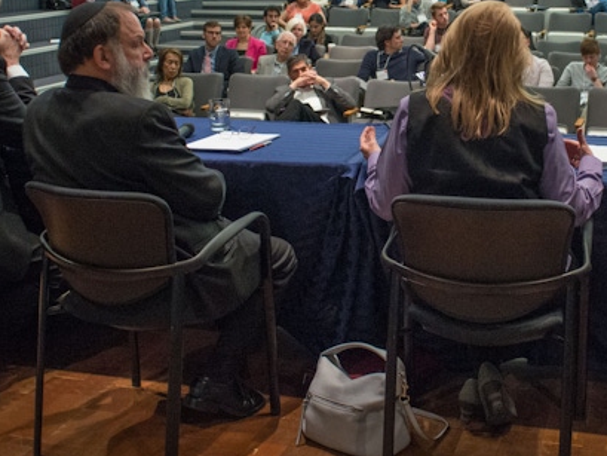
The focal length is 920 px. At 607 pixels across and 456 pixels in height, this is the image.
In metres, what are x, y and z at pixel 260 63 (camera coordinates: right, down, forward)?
(-0.35, -1.35, 7.60)

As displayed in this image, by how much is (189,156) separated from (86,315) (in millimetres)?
538

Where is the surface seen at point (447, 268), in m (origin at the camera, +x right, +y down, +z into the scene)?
(0.37, 0.10, 2.36)

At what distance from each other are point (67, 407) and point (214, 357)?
50cm

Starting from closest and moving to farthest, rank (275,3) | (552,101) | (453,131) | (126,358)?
1. (453,131)
2. (126,358)
3. (552,101)
4. (275,3)

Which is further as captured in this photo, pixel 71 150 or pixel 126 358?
pixel 126 358

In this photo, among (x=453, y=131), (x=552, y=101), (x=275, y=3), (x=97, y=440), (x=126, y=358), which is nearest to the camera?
(x=453, y=131)

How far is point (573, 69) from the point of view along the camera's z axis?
6380mm

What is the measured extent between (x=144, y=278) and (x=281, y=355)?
0.99 meters

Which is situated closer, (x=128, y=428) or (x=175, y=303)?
(x=175, y=303)

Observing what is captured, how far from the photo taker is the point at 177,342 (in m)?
2.57

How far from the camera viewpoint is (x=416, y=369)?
10.5 ft

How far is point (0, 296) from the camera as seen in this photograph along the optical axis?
11.4ft

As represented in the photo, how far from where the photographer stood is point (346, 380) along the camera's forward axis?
2.83 meters

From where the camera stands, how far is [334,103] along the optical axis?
535 cm

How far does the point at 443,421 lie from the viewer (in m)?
2.88

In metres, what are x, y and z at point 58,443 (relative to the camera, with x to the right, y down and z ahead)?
(-0.70, 0.62, 2.97)

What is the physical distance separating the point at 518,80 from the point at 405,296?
668 millimetres

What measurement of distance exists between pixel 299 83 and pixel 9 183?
209 centimetres

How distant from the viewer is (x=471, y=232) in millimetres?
2268

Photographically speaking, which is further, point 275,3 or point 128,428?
point 275,3

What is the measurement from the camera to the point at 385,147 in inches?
102

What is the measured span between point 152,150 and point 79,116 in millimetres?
230
